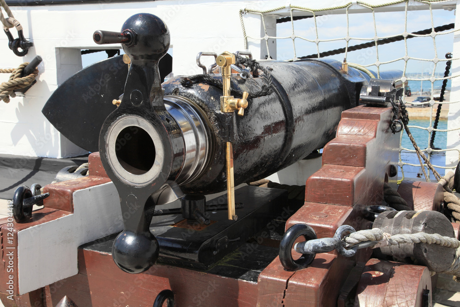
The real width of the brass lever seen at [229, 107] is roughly 0.07 m.
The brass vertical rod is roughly 0.02 m across.
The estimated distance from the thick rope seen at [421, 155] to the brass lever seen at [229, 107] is 1.67 m.
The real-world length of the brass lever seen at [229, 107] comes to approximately 0.55 m.
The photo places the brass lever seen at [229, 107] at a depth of 2.34 m.
